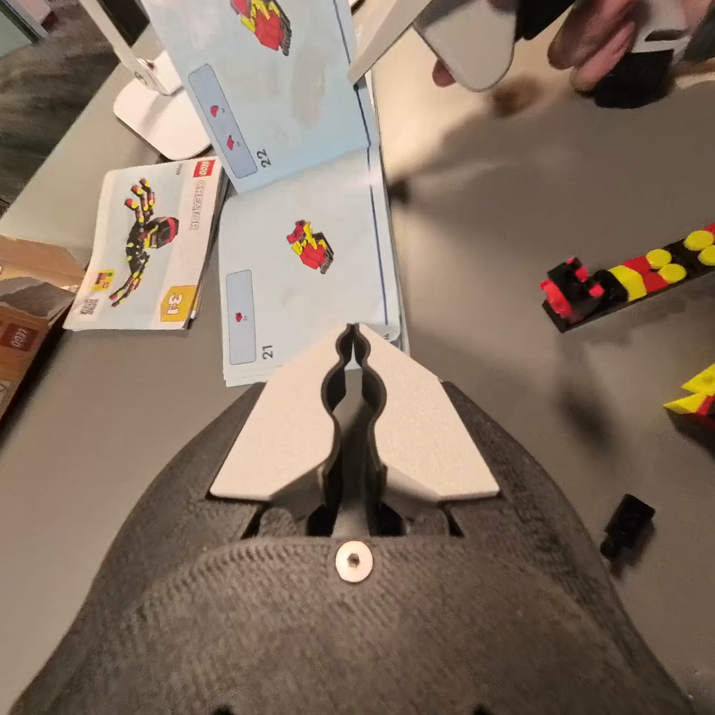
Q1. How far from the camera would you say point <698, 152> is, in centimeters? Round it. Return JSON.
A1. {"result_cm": 14}

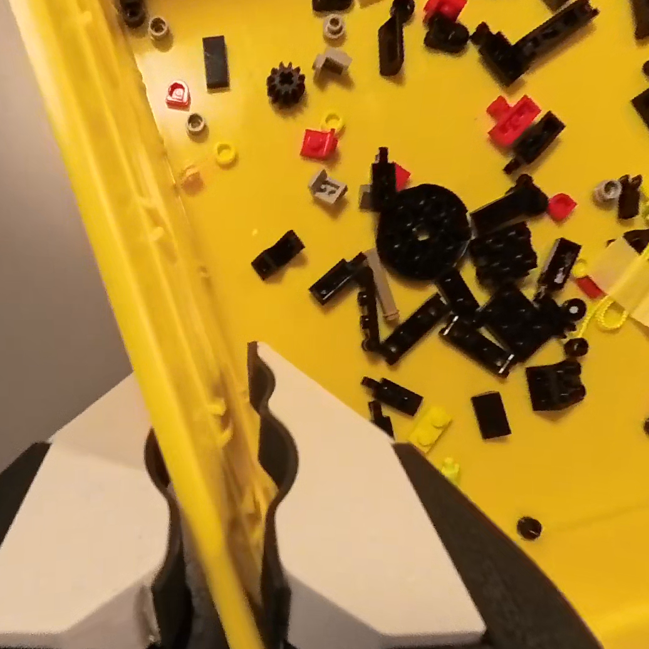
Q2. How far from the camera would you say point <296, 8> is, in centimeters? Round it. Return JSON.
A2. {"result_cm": 19}

